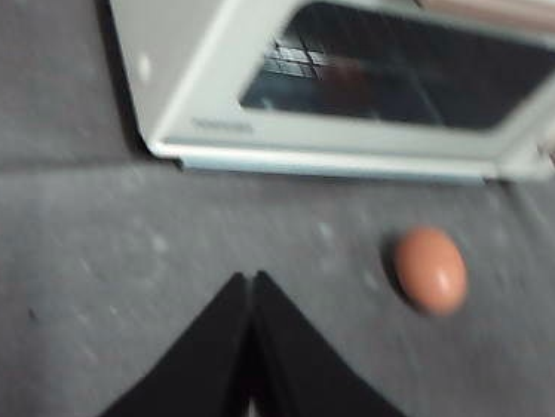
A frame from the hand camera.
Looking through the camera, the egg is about 45 centimeters away.
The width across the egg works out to 5 centimeters.
